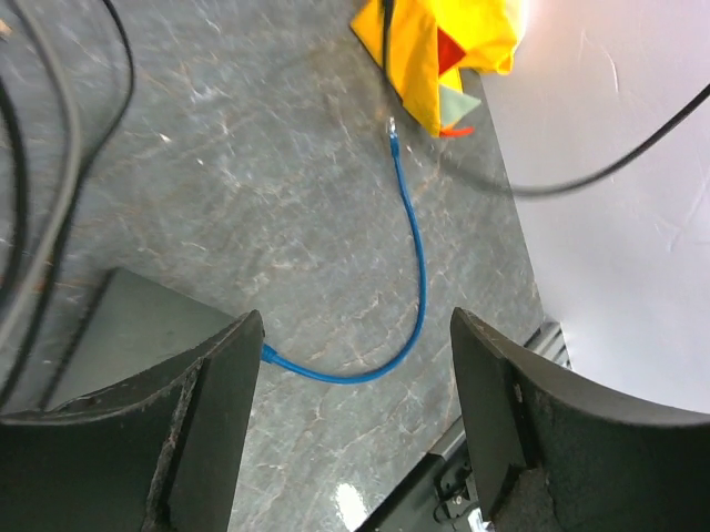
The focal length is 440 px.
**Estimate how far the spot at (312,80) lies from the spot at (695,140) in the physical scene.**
approx. 49.5 centimetres

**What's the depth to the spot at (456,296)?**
approx. 54.8 centimetres

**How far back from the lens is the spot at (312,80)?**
approx. 42.1 centimetres

